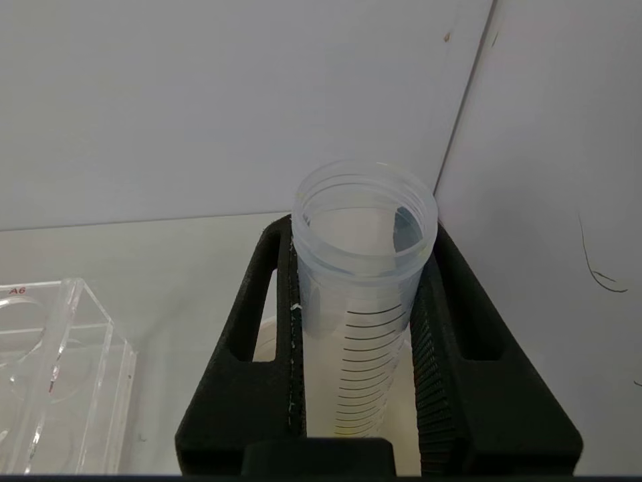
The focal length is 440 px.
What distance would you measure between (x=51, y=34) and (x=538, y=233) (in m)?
0.239

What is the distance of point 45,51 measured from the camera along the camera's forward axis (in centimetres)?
20.6

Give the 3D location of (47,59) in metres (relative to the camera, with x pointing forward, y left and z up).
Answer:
(0.208, 0.132, 0.088)

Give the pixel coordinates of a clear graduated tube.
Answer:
(362, 281)

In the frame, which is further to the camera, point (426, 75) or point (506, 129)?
point (426, 75)

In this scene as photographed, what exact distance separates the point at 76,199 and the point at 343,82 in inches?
7.25

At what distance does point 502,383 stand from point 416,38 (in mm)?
196

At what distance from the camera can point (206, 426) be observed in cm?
7.0

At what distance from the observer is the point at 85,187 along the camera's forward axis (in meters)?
0.271

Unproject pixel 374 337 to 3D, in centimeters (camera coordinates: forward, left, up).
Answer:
(11.4, -1.4, -2.5)

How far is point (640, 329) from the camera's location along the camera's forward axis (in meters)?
0.140

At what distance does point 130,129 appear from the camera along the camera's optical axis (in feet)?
0.800

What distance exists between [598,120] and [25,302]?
230mm

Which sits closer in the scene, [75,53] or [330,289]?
[330,289]

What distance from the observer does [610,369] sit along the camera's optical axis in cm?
15.4

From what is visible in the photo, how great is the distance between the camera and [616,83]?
0.464 feet

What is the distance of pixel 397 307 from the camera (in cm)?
10.8

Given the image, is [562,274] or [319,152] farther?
[319,152]
